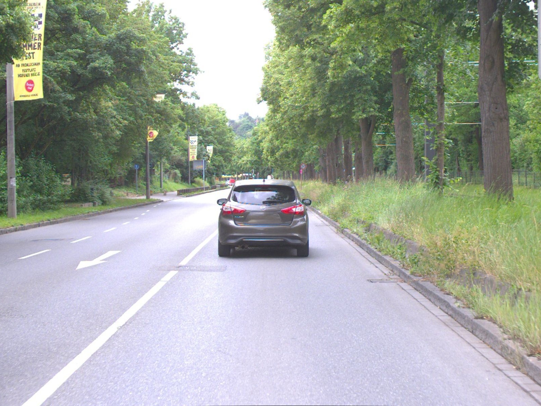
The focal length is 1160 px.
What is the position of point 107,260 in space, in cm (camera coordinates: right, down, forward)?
(-298, 105, 2118)

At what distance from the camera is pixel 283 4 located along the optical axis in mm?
38210

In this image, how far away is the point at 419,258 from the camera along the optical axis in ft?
58.5

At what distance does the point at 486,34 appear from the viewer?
24.6 metres

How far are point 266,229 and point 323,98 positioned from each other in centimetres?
3365

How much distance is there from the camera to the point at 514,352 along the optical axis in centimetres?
960

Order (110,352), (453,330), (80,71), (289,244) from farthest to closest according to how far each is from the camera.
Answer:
(80,71)
(289,244)
(453,330)
(110,352)

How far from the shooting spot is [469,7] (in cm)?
2506

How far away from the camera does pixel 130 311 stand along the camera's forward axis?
13165mm

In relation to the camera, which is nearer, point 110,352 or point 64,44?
point 110,352

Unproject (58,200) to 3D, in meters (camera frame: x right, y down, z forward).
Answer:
(-9.35, -0.13, 51.32)

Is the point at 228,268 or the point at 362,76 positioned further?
the point at 362,76

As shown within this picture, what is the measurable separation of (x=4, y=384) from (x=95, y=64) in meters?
42.1

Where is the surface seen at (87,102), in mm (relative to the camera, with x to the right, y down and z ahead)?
(-7842, -4266, 49669)

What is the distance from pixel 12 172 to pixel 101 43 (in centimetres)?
717

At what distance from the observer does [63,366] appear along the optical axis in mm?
9300

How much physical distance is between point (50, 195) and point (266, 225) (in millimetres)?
25366

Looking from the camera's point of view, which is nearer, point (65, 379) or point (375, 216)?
point (65, 379)

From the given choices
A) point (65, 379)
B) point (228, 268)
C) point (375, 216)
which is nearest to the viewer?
point (65, 379)

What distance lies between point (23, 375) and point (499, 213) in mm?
11614

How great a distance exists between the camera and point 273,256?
22525mm

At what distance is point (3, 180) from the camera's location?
140 ft

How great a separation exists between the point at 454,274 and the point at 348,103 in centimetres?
3824
